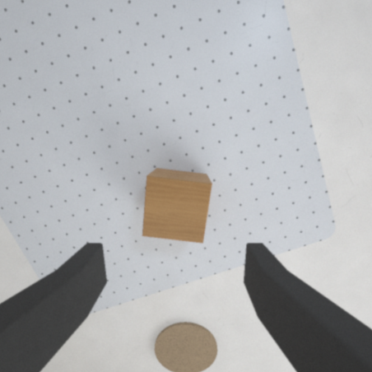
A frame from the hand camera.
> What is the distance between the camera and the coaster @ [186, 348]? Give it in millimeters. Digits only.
271
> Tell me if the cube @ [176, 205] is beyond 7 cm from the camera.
yes
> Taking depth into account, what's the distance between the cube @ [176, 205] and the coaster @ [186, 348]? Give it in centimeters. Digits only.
22.9
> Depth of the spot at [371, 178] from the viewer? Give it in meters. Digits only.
0.221
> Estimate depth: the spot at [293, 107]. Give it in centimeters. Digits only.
20.8
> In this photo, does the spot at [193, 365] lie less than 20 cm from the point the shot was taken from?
no
